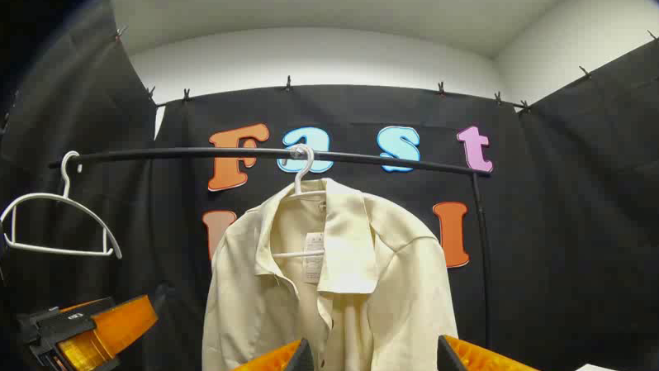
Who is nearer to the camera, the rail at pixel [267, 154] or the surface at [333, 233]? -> the surface at [333, 233]
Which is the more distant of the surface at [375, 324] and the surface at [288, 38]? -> the surface at [288, 38]
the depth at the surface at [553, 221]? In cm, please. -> around 95.2 centimeters
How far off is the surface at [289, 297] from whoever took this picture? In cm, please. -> around 37.1 centimeters
